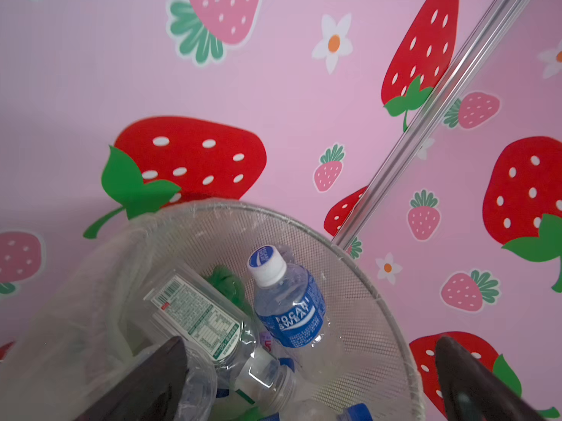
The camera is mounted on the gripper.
Prompt: Given the gripper's current pointing direction, how far ahead of the fingertips is the blue label located at (x=294, y=327)? Measure in inches. Answer in JSON.
Response: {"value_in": 4.3}

Prompt: Are you pointing at the white cap located at (x=266, y=263) closely enough that the miss is under 2 inches? Answer in JSON.
Response: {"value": false}

Prompt: What distance along the pointing axis separates the jaws from the white cap located at (x=266, y=263)? Measure in inches. Answer in JSON.
Response: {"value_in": 5.5}

Prompt: How far away along the pointing direction is the bottle located at (x=289, y=304) from the gripper fingertips? Measure in inches. Answer in JSON.
Response: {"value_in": 4.6}

Prompt: Sideways, where's the blue label located at (x=294, y=327) compared to the fingertips? Measure in inches. Answer in JSON. Count right as positive.
Response: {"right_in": -0.8}

Prompt: Is the bottle located at (x=289, y=304) to the gripper's left or to its right? Answer in JSON.
Response: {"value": "left"}

